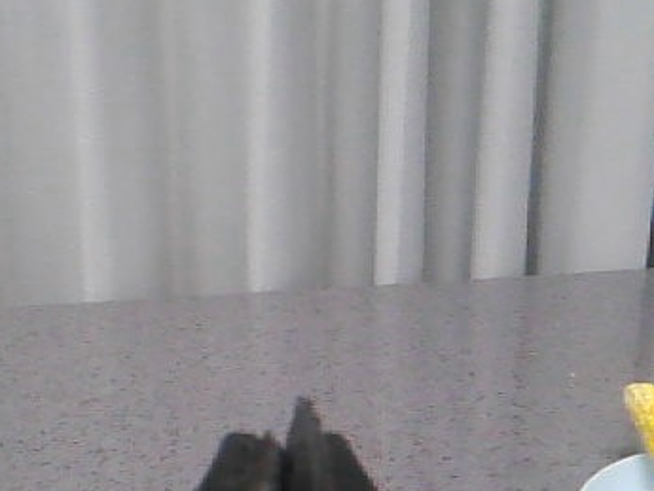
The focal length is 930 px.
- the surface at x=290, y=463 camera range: 11.2 centimetres
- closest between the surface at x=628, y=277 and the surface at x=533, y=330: the surface at x=533, y=330
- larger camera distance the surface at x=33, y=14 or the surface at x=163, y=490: the surface at x=33, y=14
